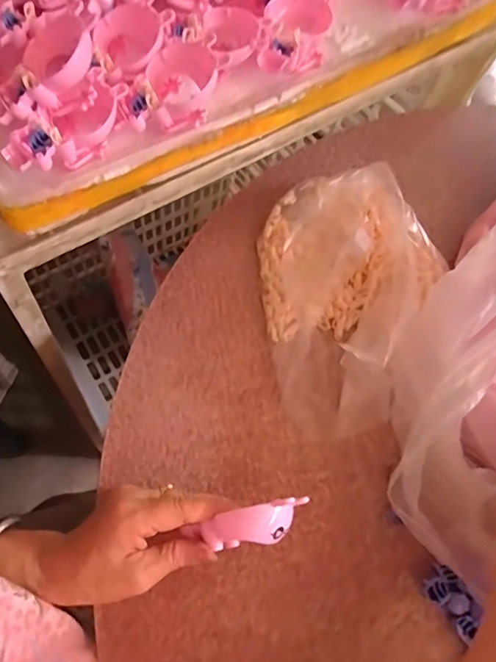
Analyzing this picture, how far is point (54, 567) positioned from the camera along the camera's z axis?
31.8cm

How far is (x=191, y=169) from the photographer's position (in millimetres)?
406

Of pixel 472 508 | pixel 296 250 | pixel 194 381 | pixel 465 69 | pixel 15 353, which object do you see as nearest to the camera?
pixel 472 508

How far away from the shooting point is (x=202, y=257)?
48.8 centimetres

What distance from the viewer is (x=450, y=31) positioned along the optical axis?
1.650 ft

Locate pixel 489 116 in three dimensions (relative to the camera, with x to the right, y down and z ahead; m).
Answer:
(0.297, -0.269, 0.636)

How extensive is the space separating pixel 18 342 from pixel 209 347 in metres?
0.93

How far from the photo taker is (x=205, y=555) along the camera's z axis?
33.1 cm

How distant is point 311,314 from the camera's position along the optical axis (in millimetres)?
475

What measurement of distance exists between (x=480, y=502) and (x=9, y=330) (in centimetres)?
115.1

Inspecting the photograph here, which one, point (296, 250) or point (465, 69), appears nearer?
point (296, 250)

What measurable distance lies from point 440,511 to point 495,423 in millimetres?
82

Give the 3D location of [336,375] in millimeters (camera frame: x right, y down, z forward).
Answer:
(79, 42, 459)

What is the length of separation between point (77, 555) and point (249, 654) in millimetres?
157

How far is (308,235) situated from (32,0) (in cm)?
31.8

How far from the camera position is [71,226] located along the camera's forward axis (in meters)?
0.37

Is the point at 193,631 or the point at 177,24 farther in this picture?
the point at 177,24

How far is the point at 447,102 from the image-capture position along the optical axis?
64.6 cm

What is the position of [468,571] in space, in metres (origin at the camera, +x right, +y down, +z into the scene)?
(0.158, 0.176, 0.373)

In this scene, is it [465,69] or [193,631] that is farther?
[465,69]

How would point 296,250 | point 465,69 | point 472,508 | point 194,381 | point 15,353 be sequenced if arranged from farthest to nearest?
point 15,353 → point 465,69 → point 296,250 → point 194,381 → point 472,508

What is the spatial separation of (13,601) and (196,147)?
0.35 meters

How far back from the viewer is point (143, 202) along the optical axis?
1.306 feet
